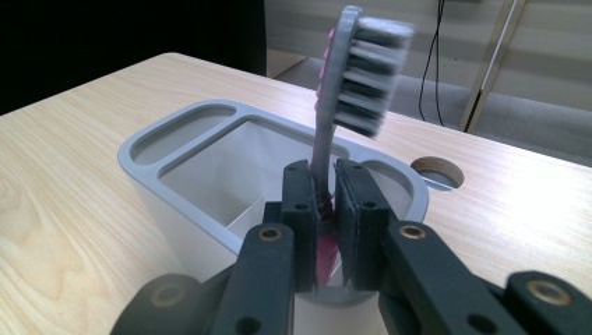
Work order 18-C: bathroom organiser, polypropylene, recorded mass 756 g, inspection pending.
(1) Give the depth of the spot at pixel <411, 251> relative to the camera. In cm, please. No need to be exact.
Solution: 6 centimeters.
(2) Would the spot at pixel <552, 207> be more than 11 centimeters from the camera in this shot? (Y/N)
Solution: Y.
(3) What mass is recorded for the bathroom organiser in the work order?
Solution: 756 g
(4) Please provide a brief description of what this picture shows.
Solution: A dark robotic gripper holds a toothbrush upright over a white and grey divided holder on a light wooden table.
(5) Which is further into the scene, the toothbrush at <366, 69> or the grey holder at <182, 119>?
Solution: The grey holder.
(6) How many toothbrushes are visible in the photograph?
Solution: One toothbrush
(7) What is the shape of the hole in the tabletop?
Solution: The hole in the tabletop is round.
